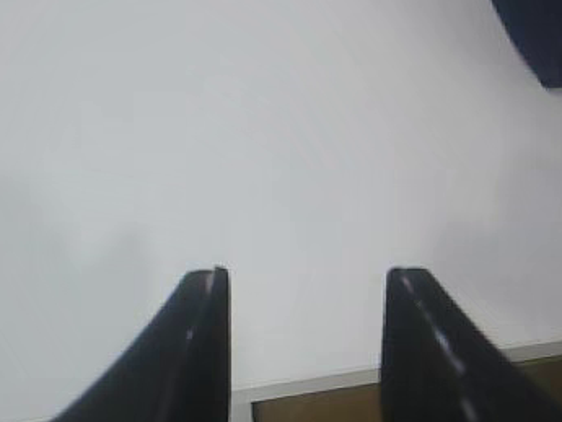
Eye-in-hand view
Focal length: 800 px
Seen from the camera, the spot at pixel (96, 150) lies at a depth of 17 inches.
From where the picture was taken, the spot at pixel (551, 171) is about 15 inches away.
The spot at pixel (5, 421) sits 14 inches from the camera.
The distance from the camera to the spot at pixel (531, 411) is 3 inches.
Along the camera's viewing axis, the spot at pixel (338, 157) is 16 inches out.
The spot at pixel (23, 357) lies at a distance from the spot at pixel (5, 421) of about 1 inch.
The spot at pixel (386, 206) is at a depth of 15 inches.
